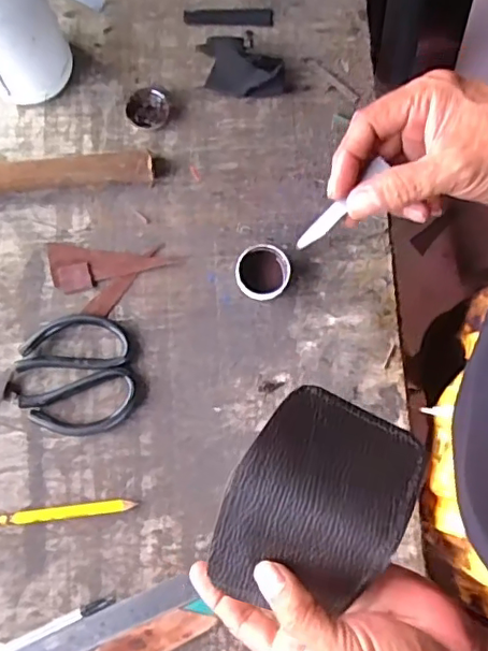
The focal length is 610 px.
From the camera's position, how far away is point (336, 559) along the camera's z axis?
0.988 feet

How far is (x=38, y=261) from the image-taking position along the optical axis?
56.9 cm

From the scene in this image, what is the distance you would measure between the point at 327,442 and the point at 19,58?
427 millimetres

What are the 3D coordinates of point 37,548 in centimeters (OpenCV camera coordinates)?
(-17.8, 19.2, 52.7)

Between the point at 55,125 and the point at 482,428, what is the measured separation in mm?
475

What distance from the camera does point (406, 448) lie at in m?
0.31

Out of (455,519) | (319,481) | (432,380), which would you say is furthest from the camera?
(432,380)

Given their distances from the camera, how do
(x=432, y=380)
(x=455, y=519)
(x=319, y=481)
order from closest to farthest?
(x=319, y=481)
(x=455, y=519)
(x=432, y=380)

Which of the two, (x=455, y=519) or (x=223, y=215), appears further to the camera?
(x=223, y=215)

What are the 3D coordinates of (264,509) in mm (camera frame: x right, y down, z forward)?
(10, 90, 298)

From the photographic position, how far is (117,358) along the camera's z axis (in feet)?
1.80

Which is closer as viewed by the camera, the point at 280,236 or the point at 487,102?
the point at 487,102

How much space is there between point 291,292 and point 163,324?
4.79 inches

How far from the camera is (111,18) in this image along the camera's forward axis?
0.61 metres

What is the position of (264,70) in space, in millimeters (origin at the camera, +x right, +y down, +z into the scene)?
(20, -245, 575)

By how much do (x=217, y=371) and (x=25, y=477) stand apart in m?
0.19

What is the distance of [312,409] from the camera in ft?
1.01

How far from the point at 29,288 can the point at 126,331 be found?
0.329ft

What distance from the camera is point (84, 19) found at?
60.9 cm

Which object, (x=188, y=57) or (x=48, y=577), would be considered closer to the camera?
(x=48, y=577)

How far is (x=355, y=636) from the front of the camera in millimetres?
285

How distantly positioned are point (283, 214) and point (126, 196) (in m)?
0.15

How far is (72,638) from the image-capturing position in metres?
0.51
